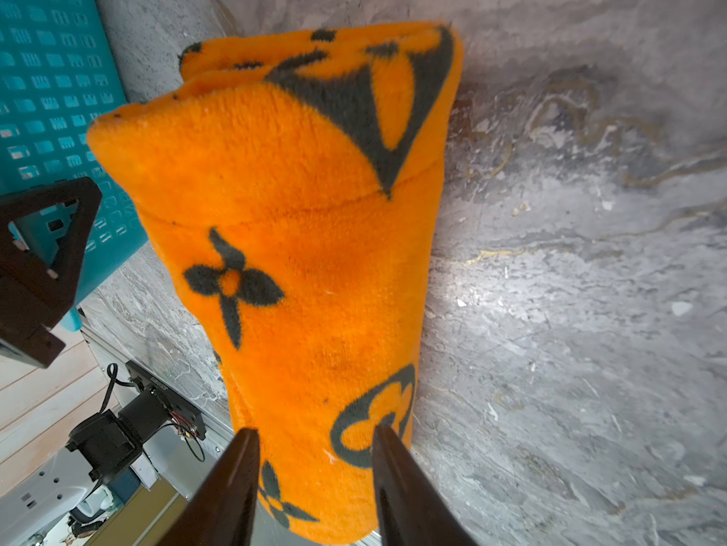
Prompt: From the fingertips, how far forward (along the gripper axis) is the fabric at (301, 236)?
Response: Looking down the gripper's axis, the fingertips are behind the fabric at (301, 236) by 1.2 in.

